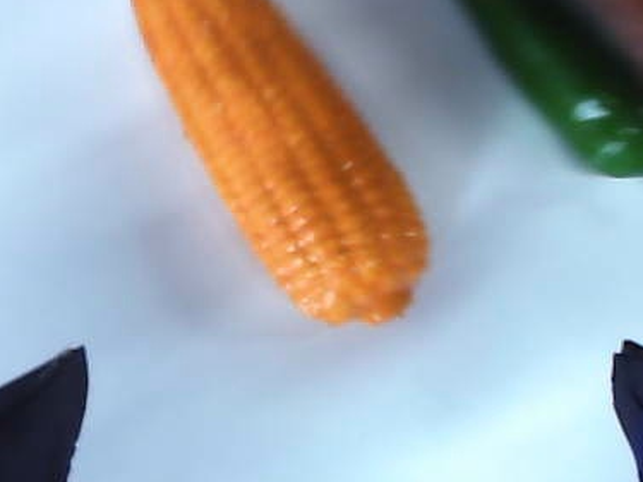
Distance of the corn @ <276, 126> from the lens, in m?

Approximately 0.207 m.

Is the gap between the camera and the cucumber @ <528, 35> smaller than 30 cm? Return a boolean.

true

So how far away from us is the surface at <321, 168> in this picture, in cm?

Roughly 20.4 cm from the viewpoint.

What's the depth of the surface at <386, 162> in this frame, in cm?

Approximately 21.6 cm.

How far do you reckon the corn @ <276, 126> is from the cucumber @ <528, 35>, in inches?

About 3.3 in.

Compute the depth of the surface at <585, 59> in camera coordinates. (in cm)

The depth is 22.7 cm.

